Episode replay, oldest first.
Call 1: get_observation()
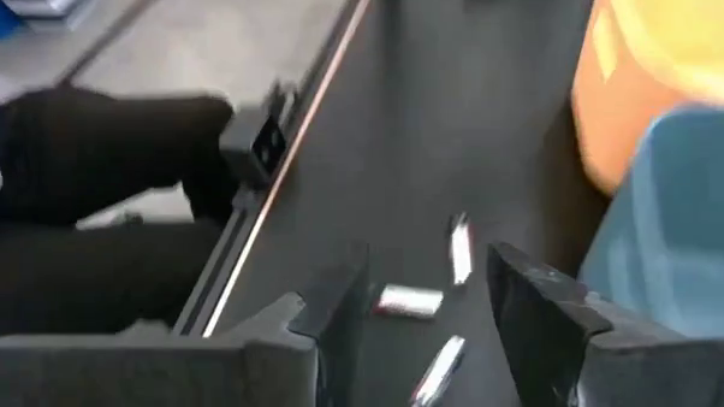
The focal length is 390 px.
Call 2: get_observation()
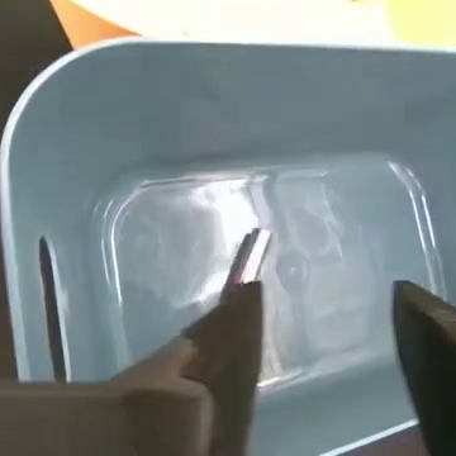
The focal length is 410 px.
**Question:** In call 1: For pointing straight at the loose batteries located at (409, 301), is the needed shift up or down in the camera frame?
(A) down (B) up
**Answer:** A

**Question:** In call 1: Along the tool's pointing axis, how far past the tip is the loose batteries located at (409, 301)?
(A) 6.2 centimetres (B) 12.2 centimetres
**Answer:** B

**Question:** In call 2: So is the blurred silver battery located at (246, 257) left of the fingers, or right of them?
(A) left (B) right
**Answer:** A

